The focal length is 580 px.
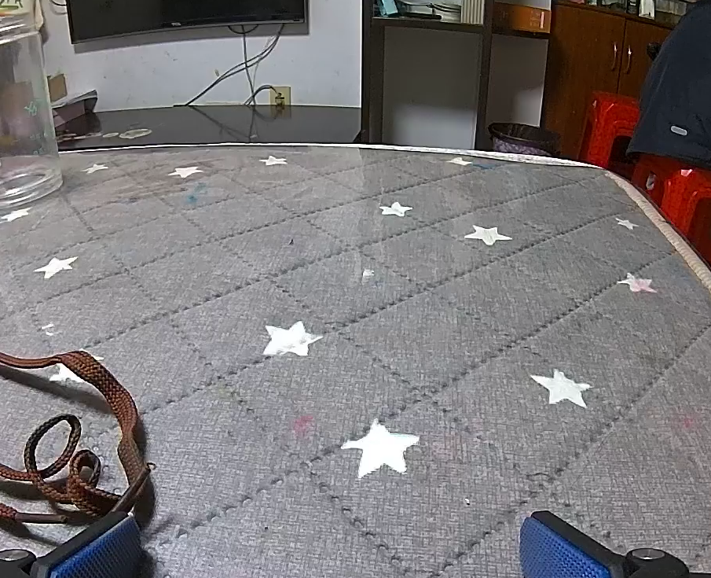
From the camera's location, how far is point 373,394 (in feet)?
0.638

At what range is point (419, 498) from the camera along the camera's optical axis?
0.509ft

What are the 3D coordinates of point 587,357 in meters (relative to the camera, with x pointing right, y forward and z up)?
(0.091, 0.217, -0.025)

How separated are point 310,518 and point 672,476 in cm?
11.5

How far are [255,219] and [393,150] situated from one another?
167mm

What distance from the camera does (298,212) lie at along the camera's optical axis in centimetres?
33.4

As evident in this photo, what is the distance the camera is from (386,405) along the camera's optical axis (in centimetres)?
19.0

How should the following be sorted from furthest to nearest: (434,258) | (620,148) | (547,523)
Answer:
(620,148) → (434,258) → (547,523)

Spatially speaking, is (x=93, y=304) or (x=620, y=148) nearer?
(x=93, y=304)

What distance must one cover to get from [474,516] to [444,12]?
1924mm

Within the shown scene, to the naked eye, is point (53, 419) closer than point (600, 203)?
Yes

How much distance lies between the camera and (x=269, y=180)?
1.253ft

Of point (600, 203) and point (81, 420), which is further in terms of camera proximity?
point (600, 203)

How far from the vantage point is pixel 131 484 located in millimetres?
147

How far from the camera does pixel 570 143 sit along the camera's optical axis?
2071 mm

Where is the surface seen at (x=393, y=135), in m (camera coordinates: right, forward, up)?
(0.146, 2.209, 0.590)

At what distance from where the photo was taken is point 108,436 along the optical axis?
0.564 feet

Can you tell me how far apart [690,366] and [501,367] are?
86 millimetres

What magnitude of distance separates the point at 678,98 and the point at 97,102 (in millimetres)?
2276

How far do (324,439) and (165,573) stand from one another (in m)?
0.065

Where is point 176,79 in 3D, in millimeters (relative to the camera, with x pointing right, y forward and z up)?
(-738, 2307, 907)

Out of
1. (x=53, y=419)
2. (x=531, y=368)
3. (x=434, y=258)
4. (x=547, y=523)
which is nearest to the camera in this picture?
(x=547, y=523)

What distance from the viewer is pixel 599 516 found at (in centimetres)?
14.8
